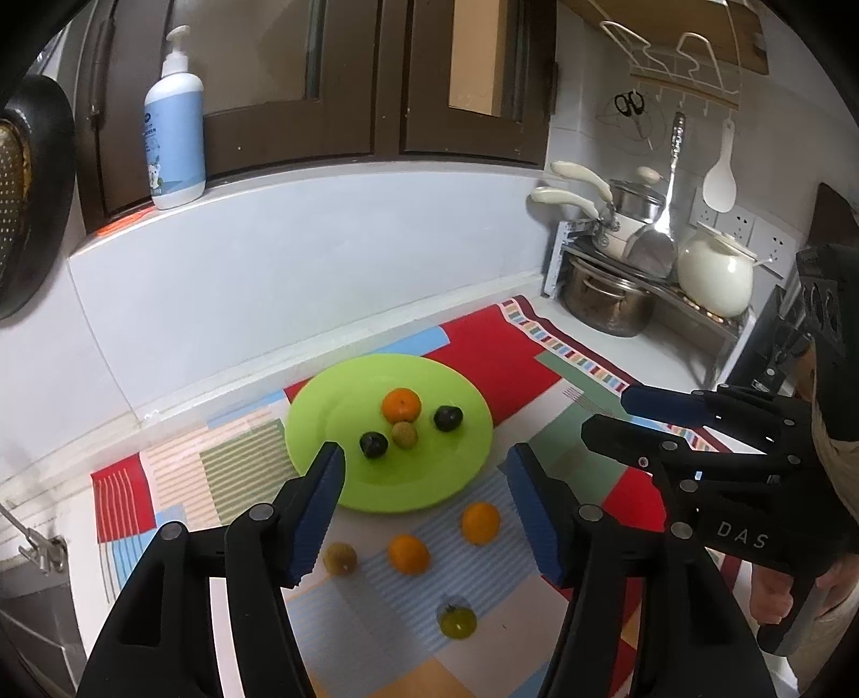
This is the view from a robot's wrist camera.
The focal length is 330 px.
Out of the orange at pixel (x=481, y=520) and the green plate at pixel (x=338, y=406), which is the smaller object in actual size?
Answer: the orange
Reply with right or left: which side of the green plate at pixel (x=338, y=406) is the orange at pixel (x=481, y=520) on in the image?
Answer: right
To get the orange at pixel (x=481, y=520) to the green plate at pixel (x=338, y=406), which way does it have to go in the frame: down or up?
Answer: up
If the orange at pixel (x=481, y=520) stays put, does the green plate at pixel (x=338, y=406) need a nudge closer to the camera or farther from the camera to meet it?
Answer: closer
